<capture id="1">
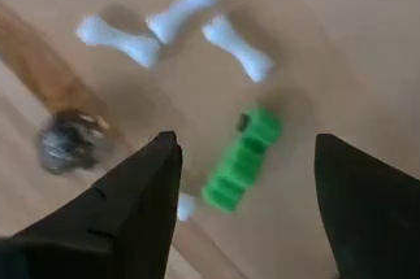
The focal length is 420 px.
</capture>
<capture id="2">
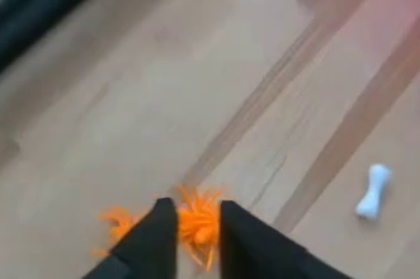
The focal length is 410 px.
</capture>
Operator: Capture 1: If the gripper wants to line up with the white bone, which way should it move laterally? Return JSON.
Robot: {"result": "left"}
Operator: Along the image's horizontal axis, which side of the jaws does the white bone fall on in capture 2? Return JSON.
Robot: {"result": "right"}
